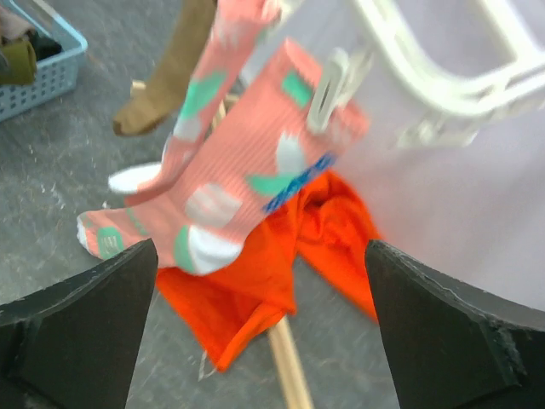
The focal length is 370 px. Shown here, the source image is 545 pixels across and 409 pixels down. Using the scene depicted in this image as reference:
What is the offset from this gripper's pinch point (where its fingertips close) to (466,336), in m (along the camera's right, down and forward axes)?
(0.045, 0.010, -0.072)

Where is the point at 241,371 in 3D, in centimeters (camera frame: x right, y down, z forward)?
(-4.0, 21.4, 46.7)

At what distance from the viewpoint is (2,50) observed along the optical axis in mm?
402

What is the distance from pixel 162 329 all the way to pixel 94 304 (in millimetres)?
385

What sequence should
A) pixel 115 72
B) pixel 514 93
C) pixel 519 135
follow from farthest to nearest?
pixel 115 72, pixel 519 135, pixel 514 93

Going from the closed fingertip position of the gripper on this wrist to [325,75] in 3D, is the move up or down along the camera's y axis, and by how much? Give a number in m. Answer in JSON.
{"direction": "up", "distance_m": 0.090}

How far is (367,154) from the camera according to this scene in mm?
620

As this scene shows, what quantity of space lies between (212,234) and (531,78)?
243mm

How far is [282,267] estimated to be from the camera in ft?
1.707

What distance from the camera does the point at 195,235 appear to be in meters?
0.318

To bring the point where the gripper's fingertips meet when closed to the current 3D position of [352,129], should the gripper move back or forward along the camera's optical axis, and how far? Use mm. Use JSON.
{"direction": "forward", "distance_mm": 86}

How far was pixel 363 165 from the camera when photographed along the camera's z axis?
24.83 inches

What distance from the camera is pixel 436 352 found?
0.296ft

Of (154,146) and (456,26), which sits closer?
(456,26)

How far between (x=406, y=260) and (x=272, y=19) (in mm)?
177

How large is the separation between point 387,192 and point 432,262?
5.14 inches

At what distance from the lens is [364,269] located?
620 mm

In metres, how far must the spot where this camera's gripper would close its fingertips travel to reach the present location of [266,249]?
0.363

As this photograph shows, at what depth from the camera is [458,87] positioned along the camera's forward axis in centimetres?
18.3

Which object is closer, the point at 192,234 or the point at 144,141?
the point at 192,234

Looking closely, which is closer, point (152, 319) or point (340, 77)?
point (340, 77)

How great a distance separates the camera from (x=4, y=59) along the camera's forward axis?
34.2cm

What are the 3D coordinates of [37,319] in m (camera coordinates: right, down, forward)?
(-0.047, 0.023, 0.071)

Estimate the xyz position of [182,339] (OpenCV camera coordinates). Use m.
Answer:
(-0.111, 0.167, 0.451)

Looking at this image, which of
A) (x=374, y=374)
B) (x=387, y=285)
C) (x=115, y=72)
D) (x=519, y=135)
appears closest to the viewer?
(x=387, y=285)

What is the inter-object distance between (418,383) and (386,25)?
15.8 centimetres

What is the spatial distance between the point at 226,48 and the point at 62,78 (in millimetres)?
387
